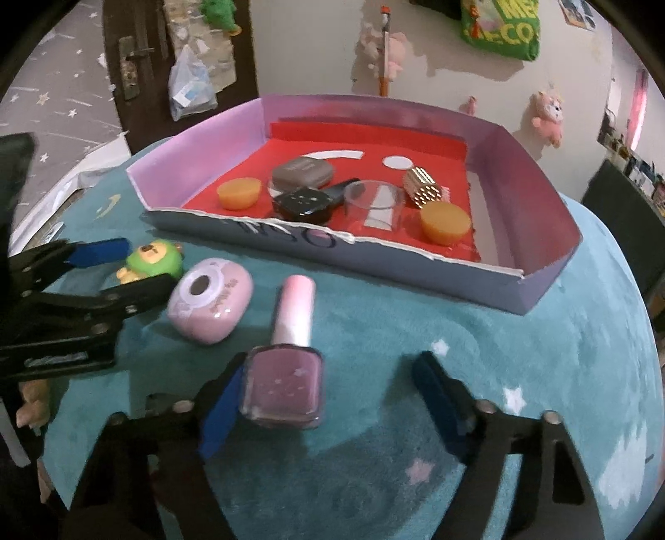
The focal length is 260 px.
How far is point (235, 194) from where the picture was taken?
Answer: 7.2 inches.
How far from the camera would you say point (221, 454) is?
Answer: 3.6 inches.
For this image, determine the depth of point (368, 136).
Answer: 10.4 inches.
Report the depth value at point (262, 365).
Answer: 4.0 inches.
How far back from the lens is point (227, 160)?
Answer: 10.1 inches.
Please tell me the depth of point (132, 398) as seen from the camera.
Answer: 4.1 inches.
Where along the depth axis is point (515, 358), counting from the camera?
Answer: 4.5 inches.
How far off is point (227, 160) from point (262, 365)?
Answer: 10.2 inches.
